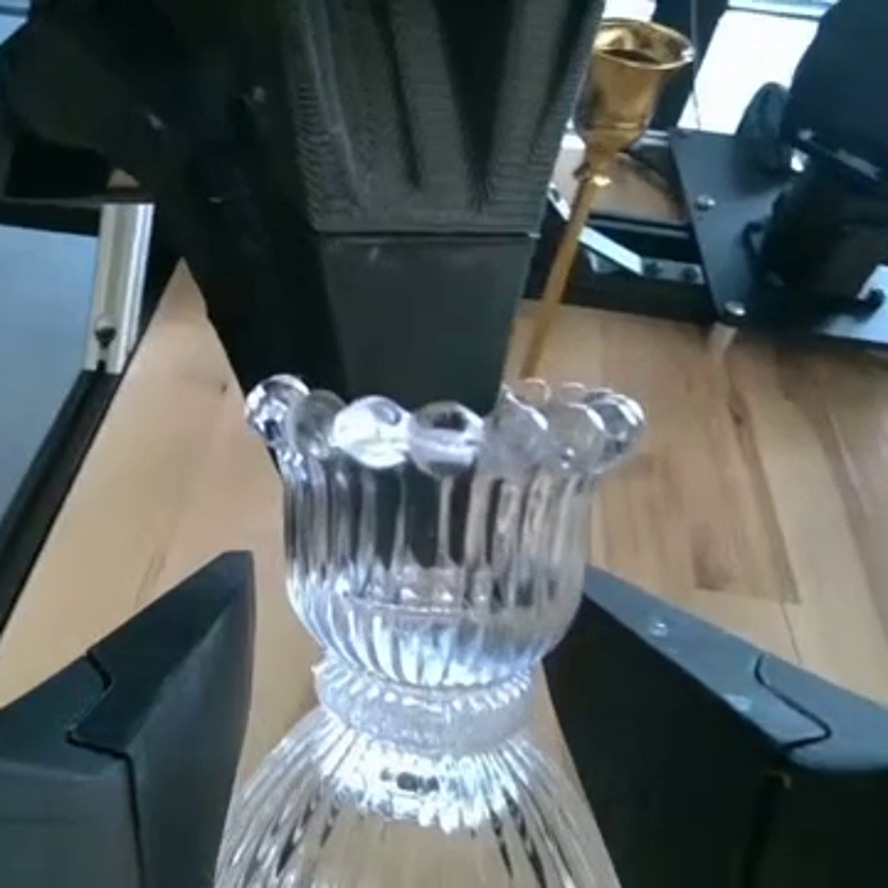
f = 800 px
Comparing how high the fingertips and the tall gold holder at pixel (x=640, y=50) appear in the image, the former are lower.
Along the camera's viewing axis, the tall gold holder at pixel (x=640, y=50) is 9.3 in out.
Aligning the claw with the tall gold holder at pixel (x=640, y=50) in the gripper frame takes 3.2 in right and 3.3 in up.
